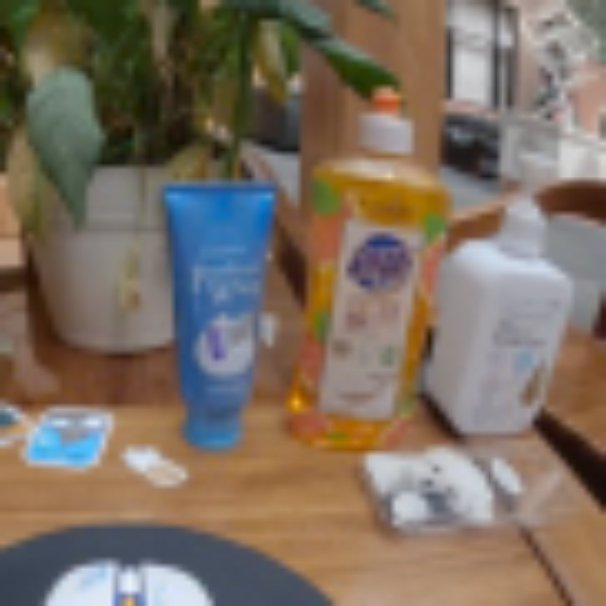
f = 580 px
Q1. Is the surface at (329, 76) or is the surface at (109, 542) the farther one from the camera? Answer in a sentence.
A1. Of the surface at (329, 76) and the surface at (109, 542), the camera is farther from the surface at (329, 76).

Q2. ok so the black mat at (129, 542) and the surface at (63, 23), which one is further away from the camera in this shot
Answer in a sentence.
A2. Comparing how far the black mat at (129, 542) and the surface at (63, 23) are from the camera, the farther is the surface at (63, 23).

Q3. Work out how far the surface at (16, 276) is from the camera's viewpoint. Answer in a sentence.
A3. The surface at (16, 276) lies at roughly 48.4 inches from the camera.

